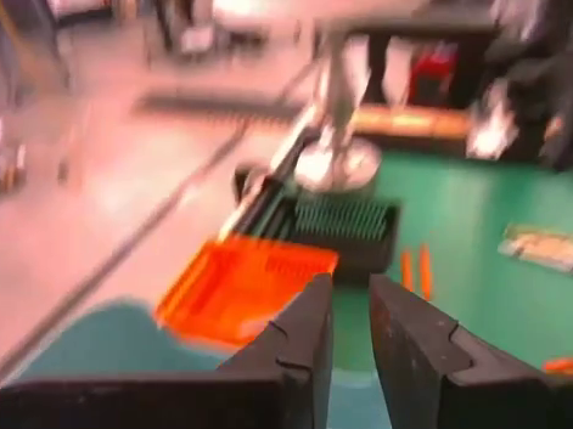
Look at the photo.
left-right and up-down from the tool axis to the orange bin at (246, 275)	0.092 meters left, 0.157 meters down
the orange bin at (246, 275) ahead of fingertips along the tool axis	0.310 meters
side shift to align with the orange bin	0.092 meters left
